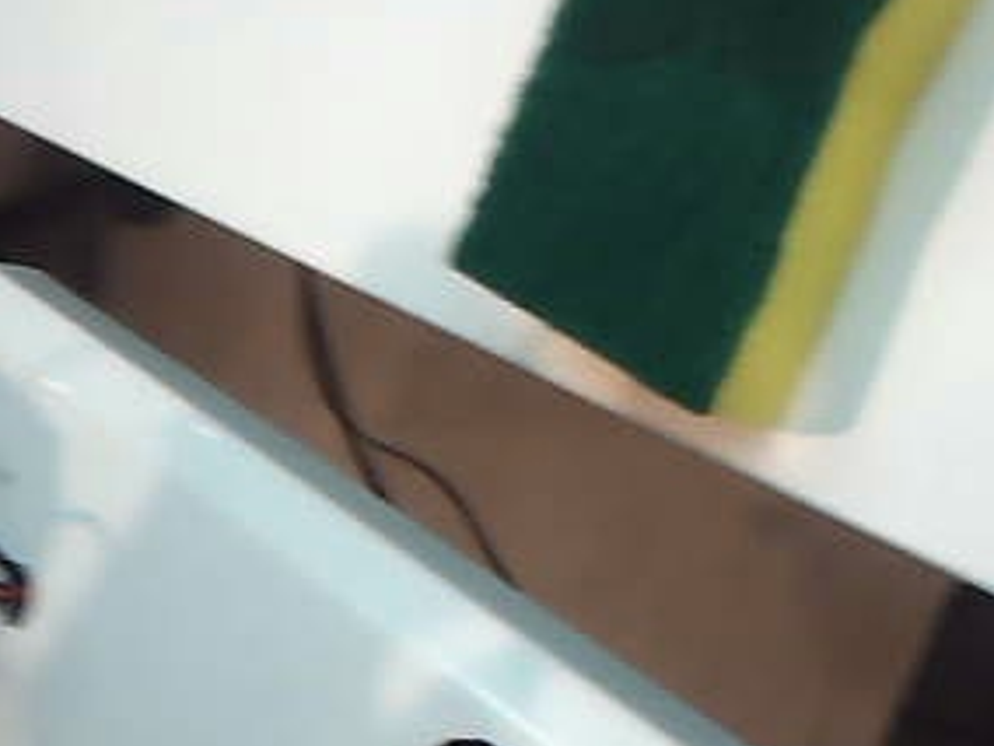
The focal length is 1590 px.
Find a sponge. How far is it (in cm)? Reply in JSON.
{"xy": [761, 75], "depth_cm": 26.7}
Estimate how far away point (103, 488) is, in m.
0.46
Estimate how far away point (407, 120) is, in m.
0.37
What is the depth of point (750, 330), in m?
0.27
